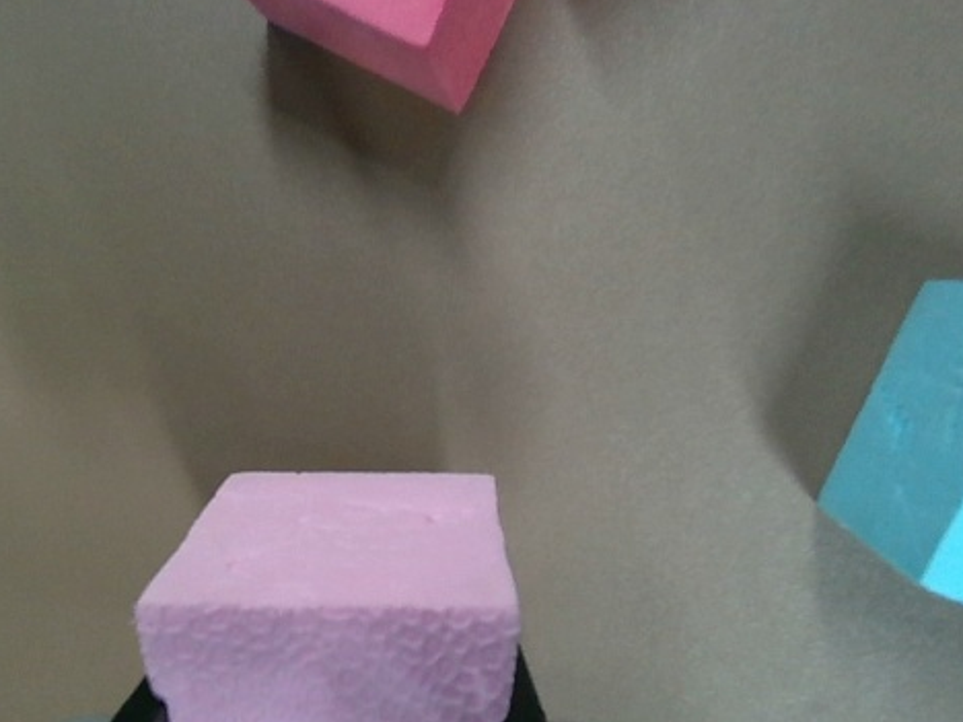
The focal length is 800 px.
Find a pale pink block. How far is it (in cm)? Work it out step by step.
Pixel: (328, 630)
Opposite edges: (151, 680), (511, 680)
Size in the image = 511 − 151 = 360 px
True size ≈ 5.7 cm
Depth = focal length × true size / size in the image = 800 × 5.7 / 360 = 12.7 cm
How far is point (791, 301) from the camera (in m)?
0.199
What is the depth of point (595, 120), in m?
0.201
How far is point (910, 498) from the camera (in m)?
0.162
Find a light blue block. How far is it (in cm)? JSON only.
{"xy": [939, 472], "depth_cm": 15.6}
